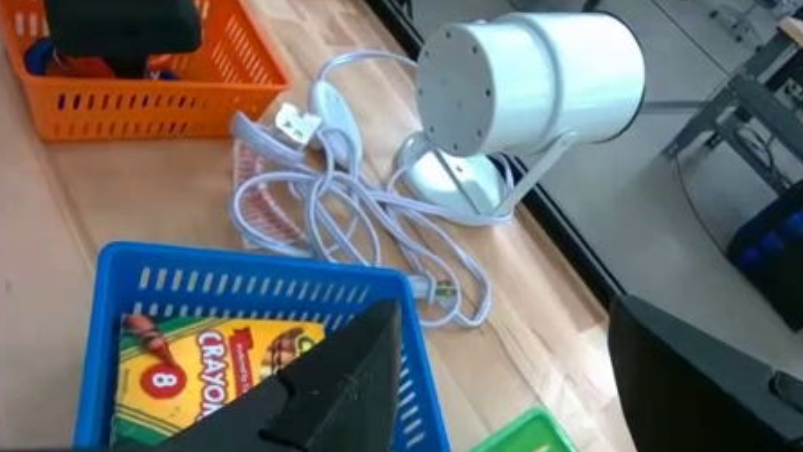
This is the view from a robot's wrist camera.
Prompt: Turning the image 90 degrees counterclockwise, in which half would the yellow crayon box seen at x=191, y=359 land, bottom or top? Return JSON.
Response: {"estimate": "bottom"}

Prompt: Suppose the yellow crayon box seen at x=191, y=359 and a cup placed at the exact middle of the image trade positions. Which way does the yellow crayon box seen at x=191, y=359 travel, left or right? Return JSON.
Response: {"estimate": "right"}

